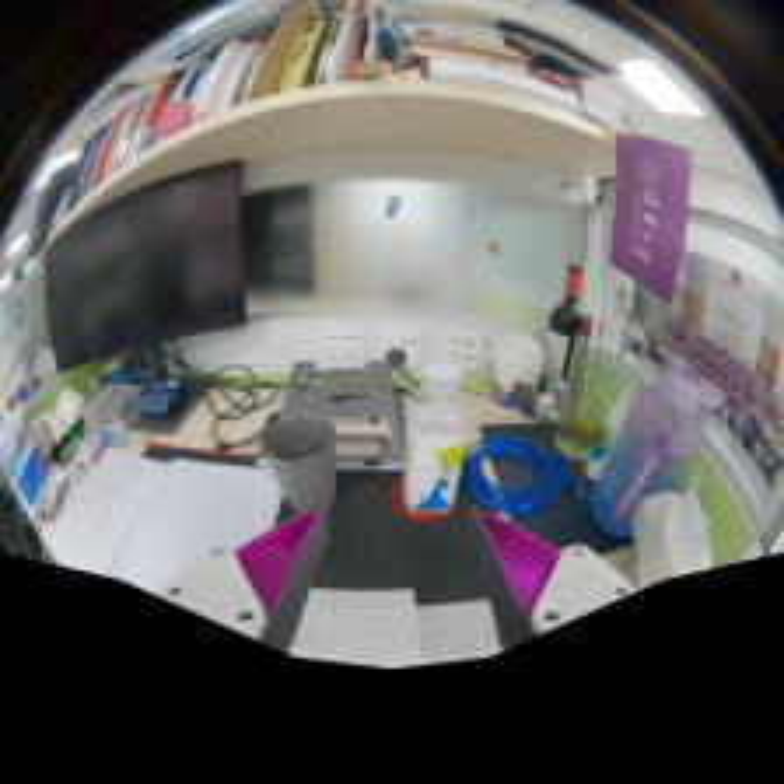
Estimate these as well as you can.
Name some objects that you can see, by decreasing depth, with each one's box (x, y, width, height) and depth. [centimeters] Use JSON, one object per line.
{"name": "gray laptop stand", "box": [280, 360, 126, 109], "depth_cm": 51.4}
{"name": "dark wine bottle", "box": [546, 262, 35, 126], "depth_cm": 48.1}
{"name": "clear plastic bottle", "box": [556, 315, 46, 147], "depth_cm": 42.4}
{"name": "blue coiled cable", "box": [462, 438, 122, 80], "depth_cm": 38.9}
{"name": "gray cup", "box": [262, 416, 74, 98], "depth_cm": 36.0}
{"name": "red round coaster", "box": [388, 476, 67, 49], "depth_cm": 35.9}
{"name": "white paper sheet", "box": [108, 462, 172, 130], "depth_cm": 31.8}
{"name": "black desk mat", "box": [480, 424, 150, 132], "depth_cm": 31.8}
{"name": "black desk mat", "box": [144, 444, 392, 204], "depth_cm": 30.1}
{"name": "clear plastic bottle", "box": [402, 364, 67, 154], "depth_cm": 27.5}
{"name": "white paper sheet", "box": [290, 588, 134, 80], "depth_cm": 21.3}
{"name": "white paper sheet", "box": [416, 598, 84, 67], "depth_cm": 20.9}

